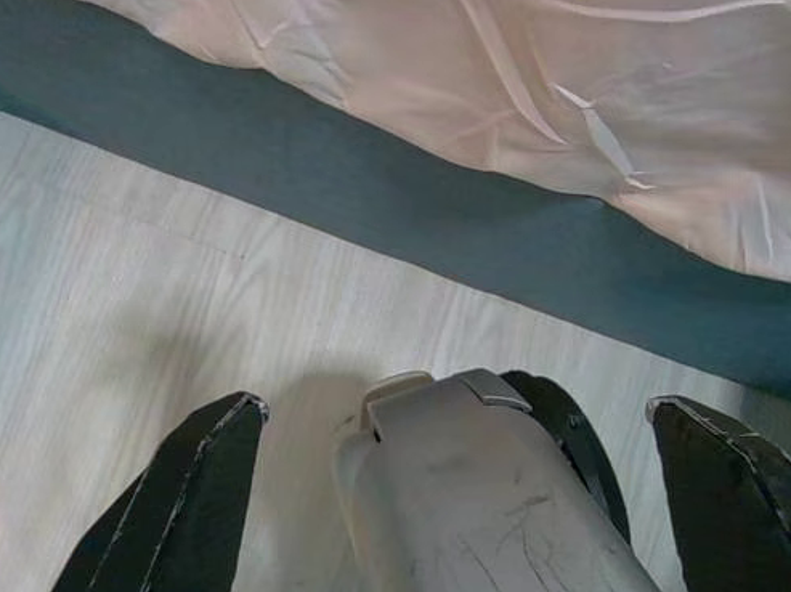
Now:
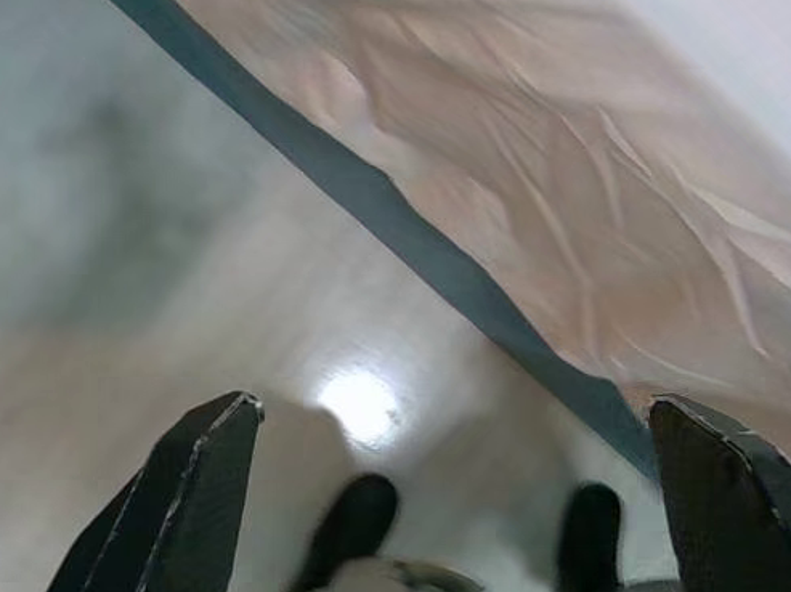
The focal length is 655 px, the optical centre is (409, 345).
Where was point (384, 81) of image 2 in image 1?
out of view
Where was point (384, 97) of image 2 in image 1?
out of view
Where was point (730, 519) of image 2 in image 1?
on the gripper
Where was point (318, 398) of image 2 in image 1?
hidden
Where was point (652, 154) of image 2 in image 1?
out of view
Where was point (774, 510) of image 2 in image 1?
on the gripper
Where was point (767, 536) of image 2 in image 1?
on the gripper
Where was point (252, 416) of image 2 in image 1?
on the gripper
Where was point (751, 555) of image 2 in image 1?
on the gripper
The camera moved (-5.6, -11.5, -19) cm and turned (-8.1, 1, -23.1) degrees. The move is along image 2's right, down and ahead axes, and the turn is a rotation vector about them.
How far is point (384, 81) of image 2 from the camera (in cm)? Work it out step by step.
Match in image 1: out of view, so can't triangulate
Estimated depth ≈ 37.4 cm
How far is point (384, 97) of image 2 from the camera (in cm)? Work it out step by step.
Match in image 1: out of view, so can't triangulate
Estimated depth ≈ 38.8 cm
